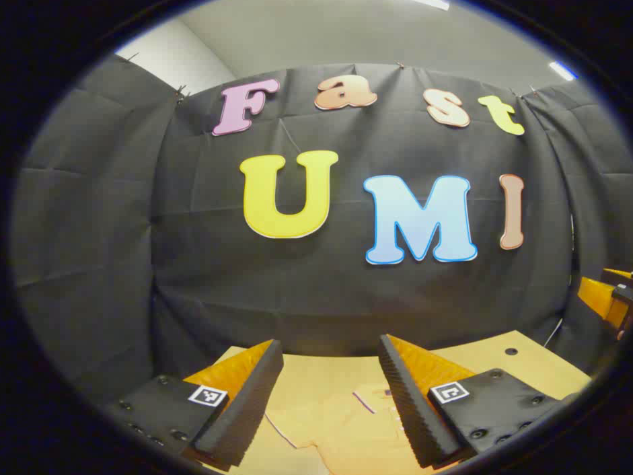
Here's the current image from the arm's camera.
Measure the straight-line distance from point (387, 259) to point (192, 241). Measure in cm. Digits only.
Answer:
72.8
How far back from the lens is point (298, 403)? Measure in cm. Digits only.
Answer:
40.9
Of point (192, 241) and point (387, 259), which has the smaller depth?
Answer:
point (387, 259)
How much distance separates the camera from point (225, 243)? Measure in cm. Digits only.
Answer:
73.1
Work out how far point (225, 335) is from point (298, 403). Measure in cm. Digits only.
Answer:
42.0
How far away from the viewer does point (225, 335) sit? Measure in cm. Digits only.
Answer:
69.6
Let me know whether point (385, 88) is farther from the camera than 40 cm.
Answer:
yes
